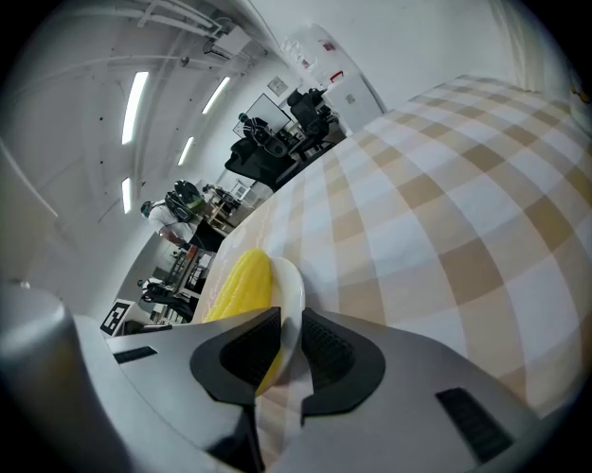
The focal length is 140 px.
Prompt: Out of point [179, 164] and point [257, 260], which is closer in?
Response: point [257, 260]

Prompt: Guess how far point [353, 289] is from the lens. [cm]
Response: 9.2 cm

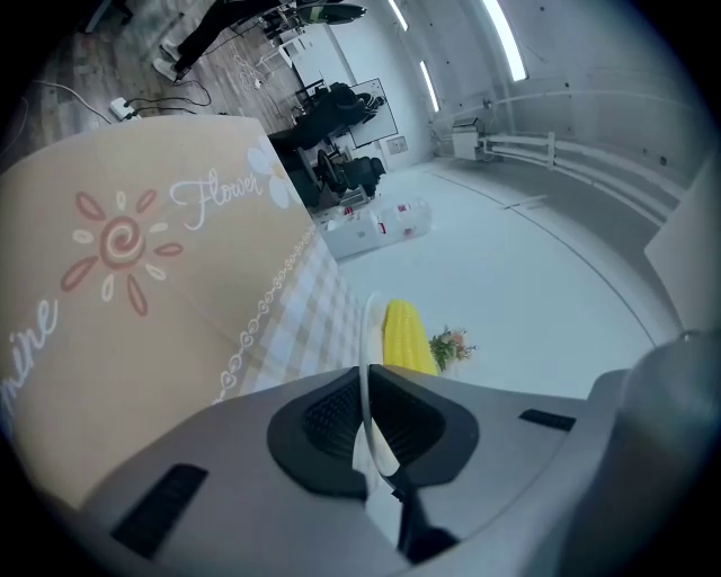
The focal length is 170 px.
Prompt: Out of point [399, 265] and point [420, 180], which is closer in?
Response: point [399, 265]

Prompt: Guess how far point [393, 248] is from the lens. [cm]
Response: 134.1 cm

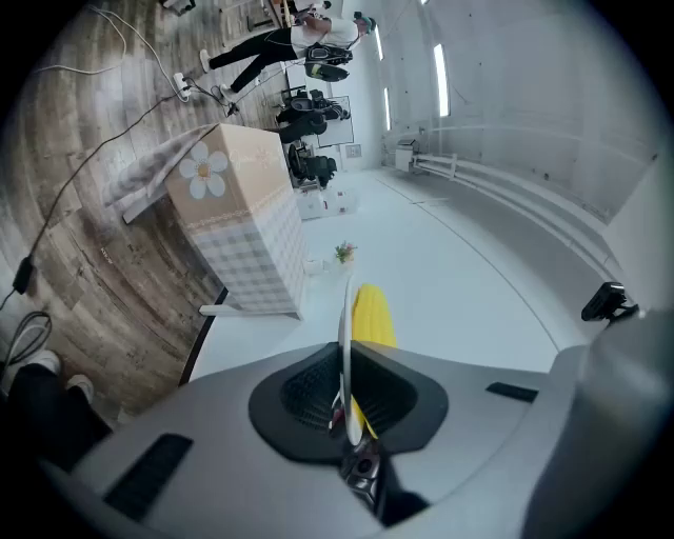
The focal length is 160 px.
Prompt: Out of point [294, 152] and point [464, 254], which is closer in?
Response: point [464, 254]

Prompt: Guess how far point [339, 256] is from the lens. [cm]
Response: 102.7 cm

